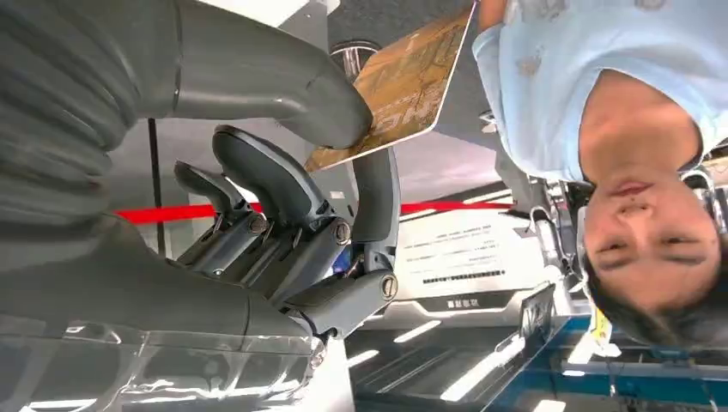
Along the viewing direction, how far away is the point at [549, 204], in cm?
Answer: 176.0 cm.
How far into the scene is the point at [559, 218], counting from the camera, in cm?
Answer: 172.0 cm.
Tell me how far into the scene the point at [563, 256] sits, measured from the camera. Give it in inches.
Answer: 67.8 in.
